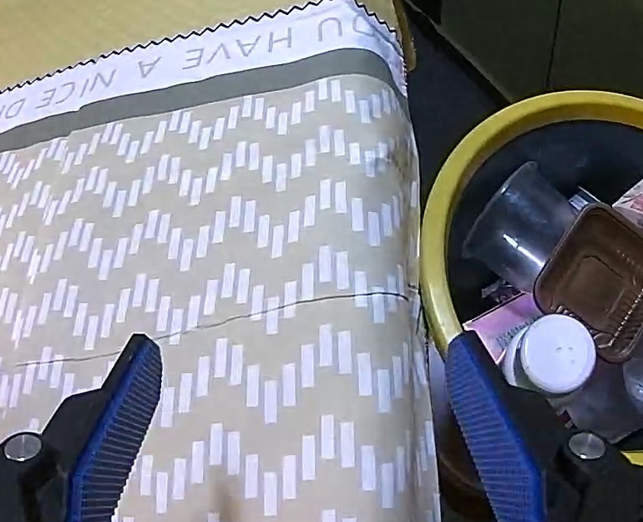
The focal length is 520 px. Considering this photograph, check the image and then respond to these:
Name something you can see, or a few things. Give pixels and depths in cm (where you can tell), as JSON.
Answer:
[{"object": "clear plastic cup", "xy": [518, 226]}, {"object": "brown plastic tray", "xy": [606, 281], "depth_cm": 25.6}, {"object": "white-capped bottle", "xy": [552, 355], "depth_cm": 22.2}]

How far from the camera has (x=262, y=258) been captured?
0.712ft

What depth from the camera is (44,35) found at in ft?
1.129

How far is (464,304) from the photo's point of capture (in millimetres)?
315

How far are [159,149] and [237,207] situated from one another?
64 mm

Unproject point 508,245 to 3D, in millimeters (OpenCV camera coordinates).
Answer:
(116, -8, 305)

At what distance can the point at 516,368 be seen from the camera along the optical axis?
229 mm

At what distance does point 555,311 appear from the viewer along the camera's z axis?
0.260 m

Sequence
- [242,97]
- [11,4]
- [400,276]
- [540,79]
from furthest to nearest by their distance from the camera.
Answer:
[540,79] → [11,4] → [242,97] → [400,276]

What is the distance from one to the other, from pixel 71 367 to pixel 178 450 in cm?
6.5

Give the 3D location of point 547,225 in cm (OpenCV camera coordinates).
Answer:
(13.9, -2.0, 29.6)

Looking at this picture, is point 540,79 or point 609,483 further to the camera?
point 540,79

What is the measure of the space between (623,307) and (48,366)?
0.292m

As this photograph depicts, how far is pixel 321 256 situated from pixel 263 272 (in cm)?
2.5

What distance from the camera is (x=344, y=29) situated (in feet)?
0.920

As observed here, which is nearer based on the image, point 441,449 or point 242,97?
point 242,97

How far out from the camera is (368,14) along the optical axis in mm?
301

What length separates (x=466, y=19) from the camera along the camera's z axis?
1071mm
